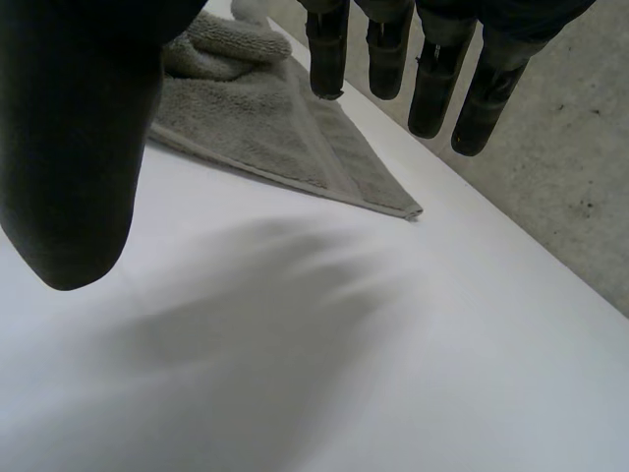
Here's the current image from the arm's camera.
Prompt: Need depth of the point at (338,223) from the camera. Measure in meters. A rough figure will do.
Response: It's about 0.38 m away.

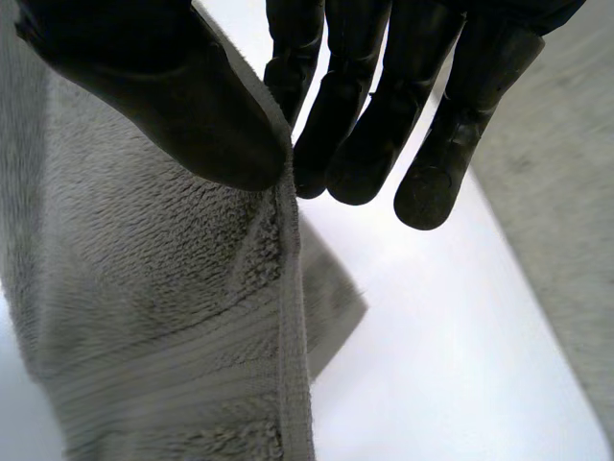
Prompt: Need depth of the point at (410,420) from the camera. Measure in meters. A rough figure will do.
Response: It's about 0.41 m away.

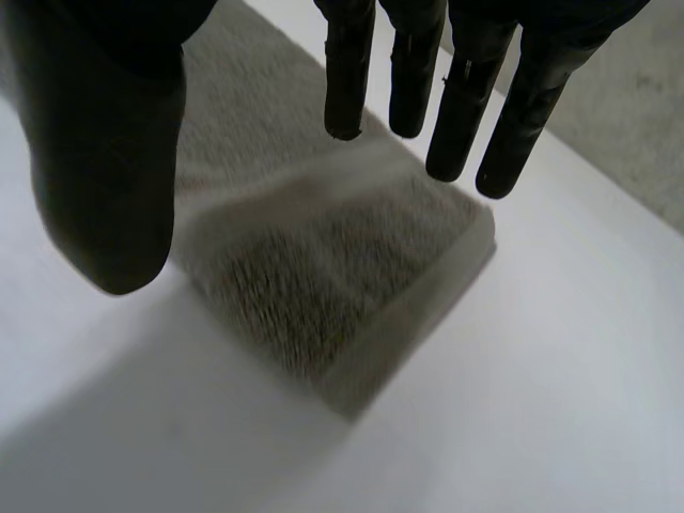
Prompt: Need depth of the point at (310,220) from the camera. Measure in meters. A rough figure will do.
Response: It's about 0.33 m away.

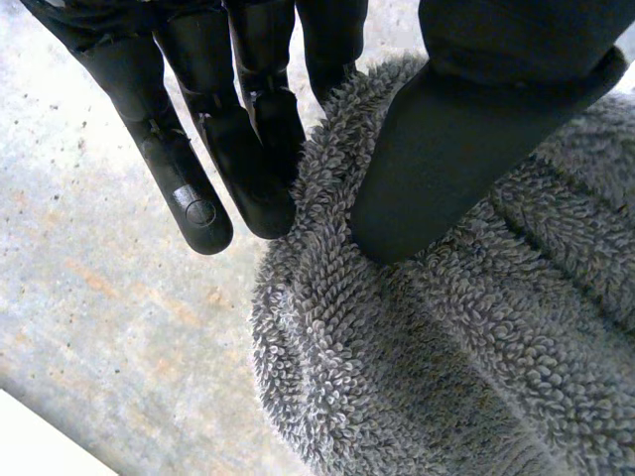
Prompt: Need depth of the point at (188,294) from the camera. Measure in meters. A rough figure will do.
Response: It's about 0.68 m away.

